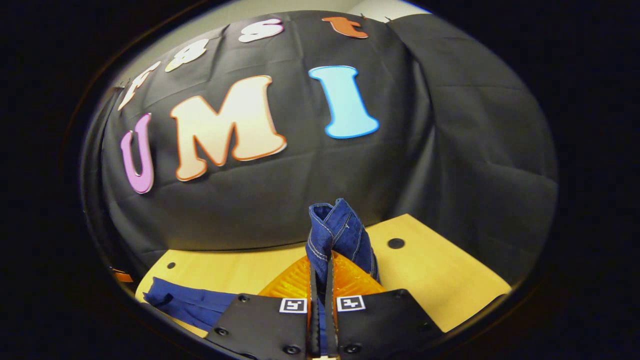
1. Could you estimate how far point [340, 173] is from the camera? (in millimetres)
Roughly 433 mm
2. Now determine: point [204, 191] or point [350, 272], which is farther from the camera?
Point [204, 191]
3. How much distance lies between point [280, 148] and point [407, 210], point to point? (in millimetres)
Roughly 502 mm
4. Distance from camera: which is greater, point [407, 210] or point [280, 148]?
Point [407, 210]
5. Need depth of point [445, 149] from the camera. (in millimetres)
Roughly 380 mm
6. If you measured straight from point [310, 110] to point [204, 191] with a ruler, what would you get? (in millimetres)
Roughly 379 mm
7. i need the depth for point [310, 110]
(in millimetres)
Roughly 367 mm
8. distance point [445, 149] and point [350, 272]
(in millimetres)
Roughly 508 mm
